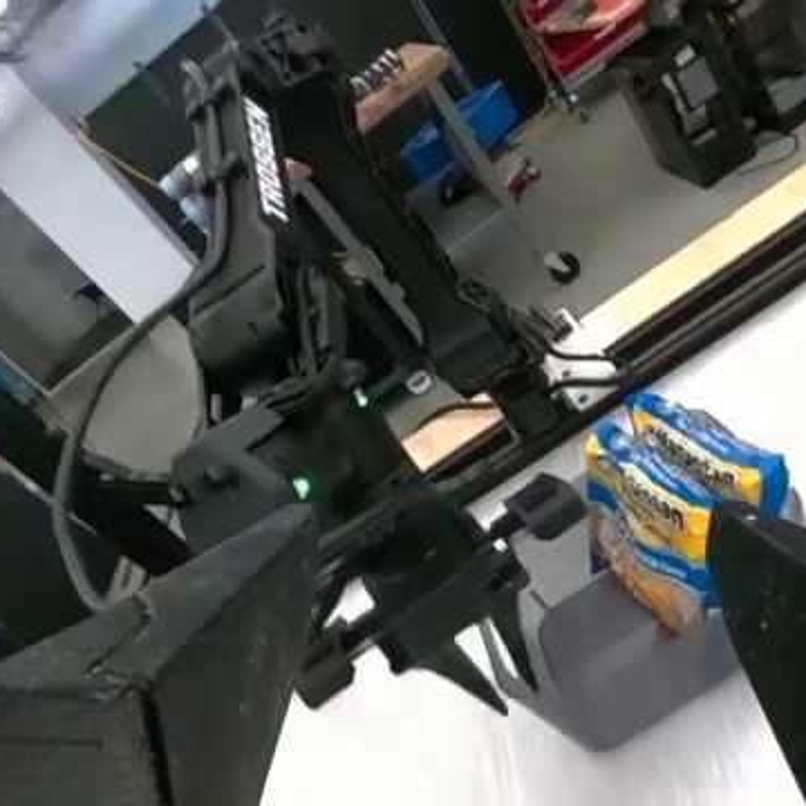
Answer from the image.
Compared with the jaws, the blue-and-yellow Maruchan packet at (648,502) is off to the right.
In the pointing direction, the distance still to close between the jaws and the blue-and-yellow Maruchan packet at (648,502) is 27.0 centimeters.
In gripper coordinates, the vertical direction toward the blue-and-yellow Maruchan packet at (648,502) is down.
